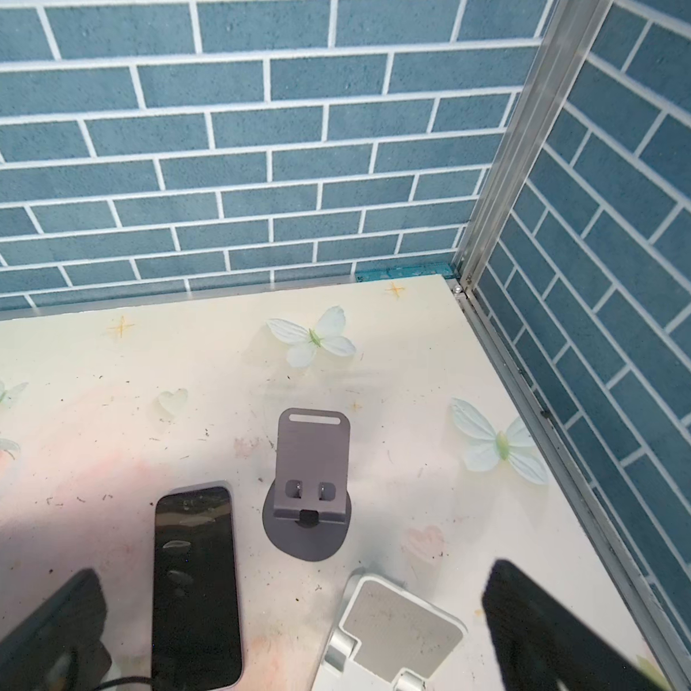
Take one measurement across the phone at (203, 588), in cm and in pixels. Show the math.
Physical size ≈ 7.1 cm
Edge pixels: (153, 588), (236, 588)
Size in pixels = 236 - 153 = 83 px
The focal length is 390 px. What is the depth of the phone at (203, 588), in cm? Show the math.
Distance = focal length · physical size / size in pixels = 390 · 7.1 / 83 = 33.4 cm
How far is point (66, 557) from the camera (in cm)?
35.4
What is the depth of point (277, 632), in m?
0.323
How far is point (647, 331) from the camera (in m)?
0.353
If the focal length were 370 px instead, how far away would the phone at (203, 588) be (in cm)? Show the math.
Distance = focal length · physical size / size in pixels = 370 · 7.1 / 83 = 31.7 cm
